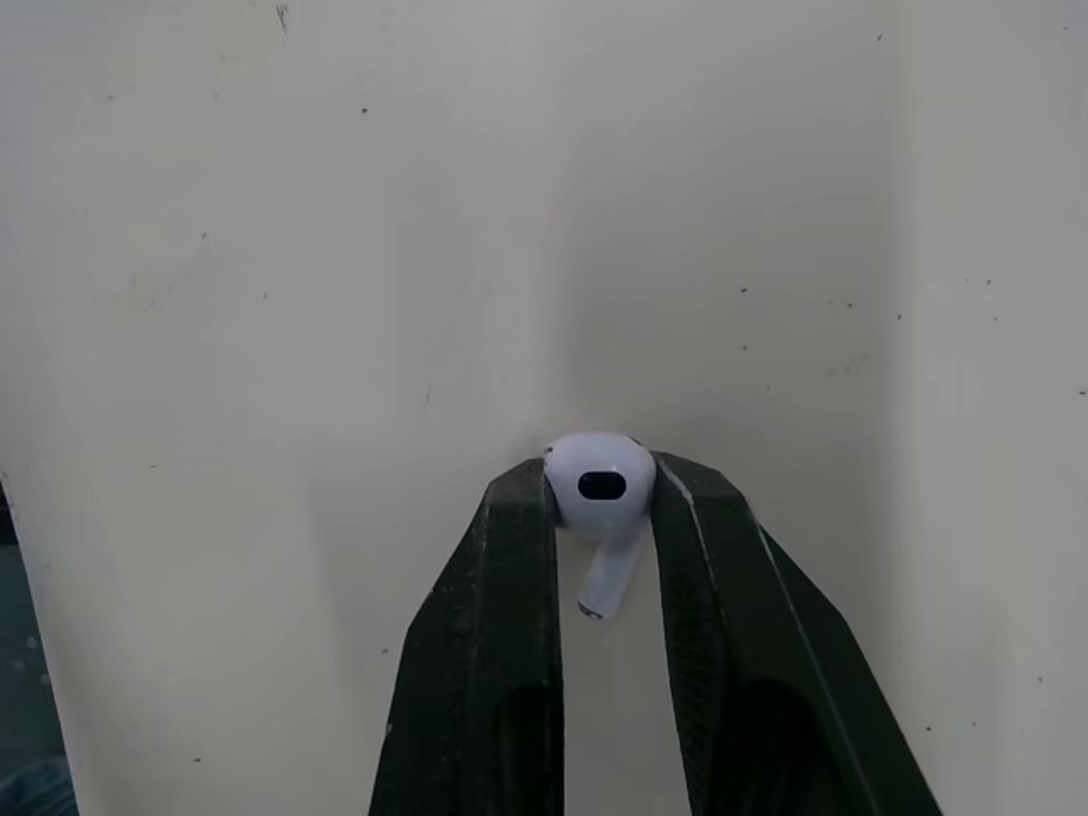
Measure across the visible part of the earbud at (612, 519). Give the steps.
Real size ≈ 2.4 cm
Opposite edges: (590, 433), (629, 581)
Size in the image = √((629 - 590)² + (581 - 433)²) = 153 px
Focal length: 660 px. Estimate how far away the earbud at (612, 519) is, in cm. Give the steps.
Distance = focal length · real size / size in the image = 660 · 2.4 / 153 = 10.4 cm
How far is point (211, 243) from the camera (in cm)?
10.7
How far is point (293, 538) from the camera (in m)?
0.12
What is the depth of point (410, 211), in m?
0.10
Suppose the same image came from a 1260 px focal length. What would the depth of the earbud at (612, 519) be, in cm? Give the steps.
Distance = focal length · real size / size in the image = 1260 · 2.4 / 153 = 19.8 cm
